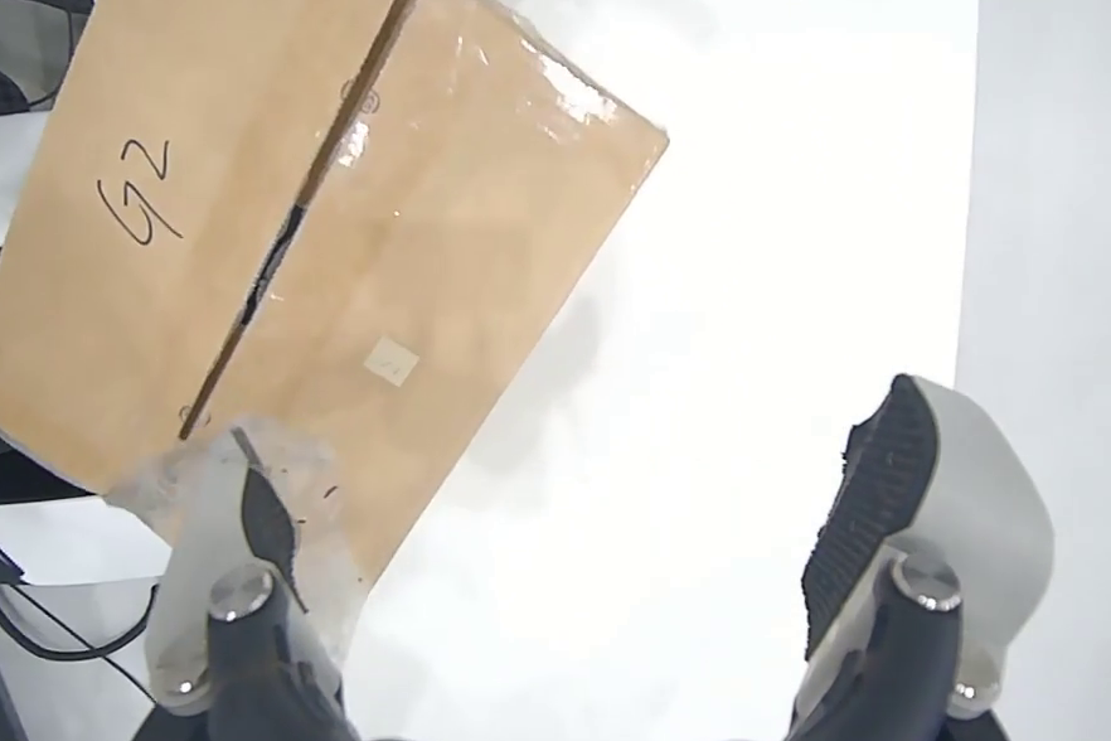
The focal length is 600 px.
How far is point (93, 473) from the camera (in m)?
0.297
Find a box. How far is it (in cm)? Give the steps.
Position in the image: (315, 192)
Endpoints: (62, 88), (511, 380)
Apparent size = √((511 - 62)² + (380 - 88)²) = 536 px
Real size ≈ 23.4 cm
Depth = focal length × real size / apparent size = 600 × 23.4 / 536 = 26.2 cm
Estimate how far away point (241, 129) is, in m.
0.257
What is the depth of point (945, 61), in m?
0.395
